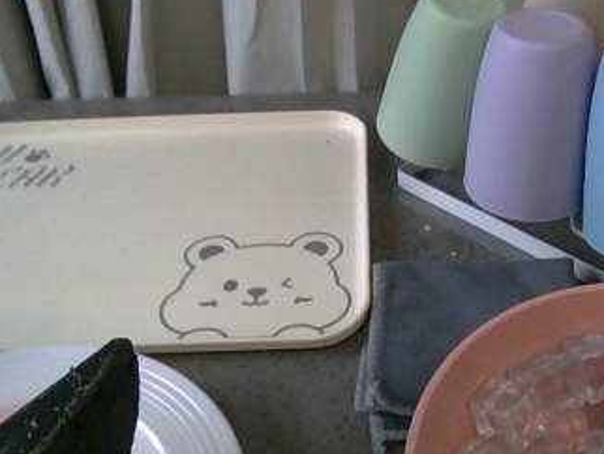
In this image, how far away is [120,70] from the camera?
718 mm

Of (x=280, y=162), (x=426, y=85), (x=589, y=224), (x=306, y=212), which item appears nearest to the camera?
(x=589, y=224)

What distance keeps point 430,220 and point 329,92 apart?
22.4 centimetres

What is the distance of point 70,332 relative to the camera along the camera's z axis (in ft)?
1.506

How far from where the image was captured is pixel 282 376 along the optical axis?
1.365ft

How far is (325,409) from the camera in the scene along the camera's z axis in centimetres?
39.3

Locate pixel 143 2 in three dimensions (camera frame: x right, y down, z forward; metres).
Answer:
(-0.136, -0.194, 0.656)

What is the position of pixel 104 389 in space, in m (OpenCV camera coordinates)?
(-0.023, 0.019, 0.092)

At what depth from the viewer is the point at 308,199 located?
0.551 metres

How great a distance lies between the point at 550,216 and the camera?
0.415 m

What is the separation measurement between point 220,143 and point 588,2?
31.4 centimetres

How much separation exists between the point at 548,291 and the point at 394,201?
0.490 ft

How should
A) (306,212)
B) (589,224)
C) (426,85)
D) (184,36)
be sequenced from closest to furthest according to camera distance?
1. (589,224)
2. (426,85)
3. (306,212)
4. (184,36)

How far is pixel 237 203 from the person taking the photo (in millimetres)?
554

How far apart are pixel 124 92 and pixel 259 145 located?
7.06 inches

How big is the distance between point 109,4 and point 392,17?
25.1 centimetres

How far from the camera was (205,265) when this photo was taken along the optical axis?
0.499 meters

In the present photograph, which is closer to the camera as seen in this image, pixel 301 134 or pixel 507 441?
pixel 507 441

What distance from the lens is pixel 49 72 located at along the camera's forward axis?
2.335 feet

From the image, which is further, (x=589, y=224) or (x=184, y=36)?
(x=184, y=36)

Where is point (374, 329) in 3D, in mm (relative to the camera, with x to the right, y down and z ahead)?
(41, 57, 420)

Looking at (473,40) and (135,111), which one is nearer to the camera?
(473,40)

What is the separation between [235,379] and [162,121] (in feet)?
1.009
